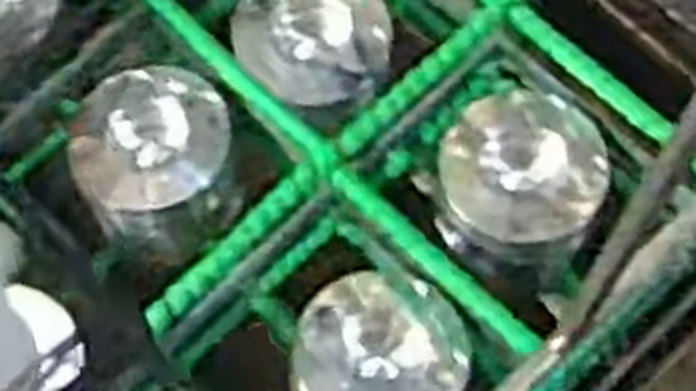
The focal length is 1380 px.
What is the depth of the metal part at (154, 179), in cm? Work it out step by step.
Opposite edges: (159, 64), (159, 269)
Physical span ≈ 11.4 cm
Span in the image = 269 − 64 = 205 px
Depth = focal length × physical span / span in the image = 1380 × 11.4 / 205 = 76.7 cm
